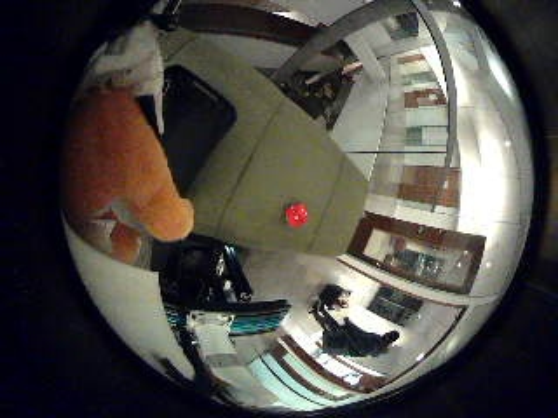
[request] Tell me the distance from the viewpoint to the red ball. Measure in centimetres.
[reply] The red ball sits about 62.2 cm away.
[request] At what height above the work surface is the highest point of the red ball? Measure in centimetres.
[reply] It reaches 7.4 cm.
